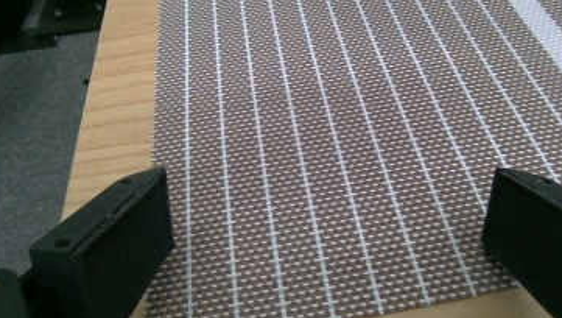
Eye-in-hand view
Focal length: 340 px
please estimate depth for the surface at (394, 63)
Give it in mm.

130mm.

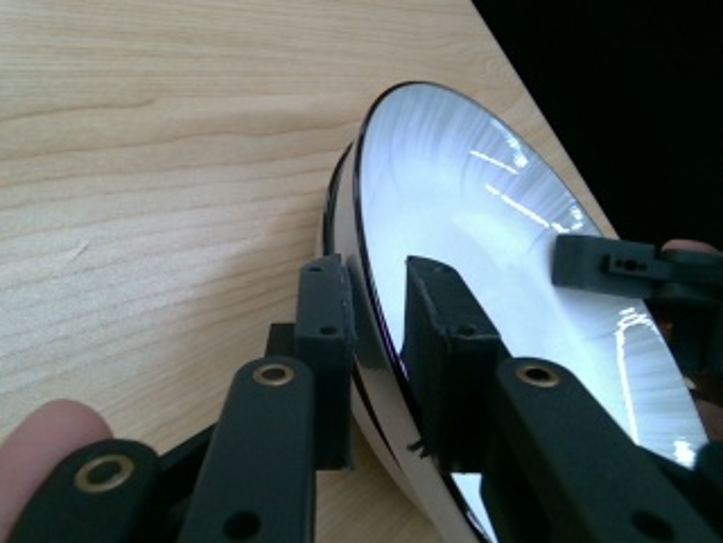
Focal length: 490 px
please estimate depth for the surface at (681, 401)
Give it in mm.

210mm.

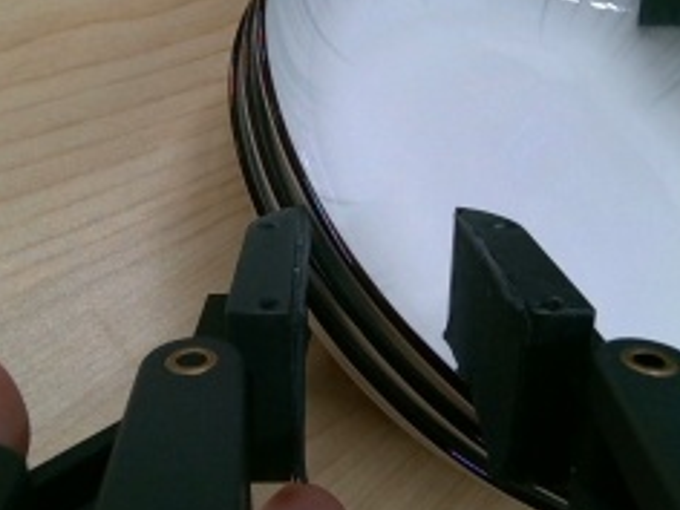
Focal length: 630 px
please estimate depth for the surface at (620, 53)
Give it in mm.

214mm.

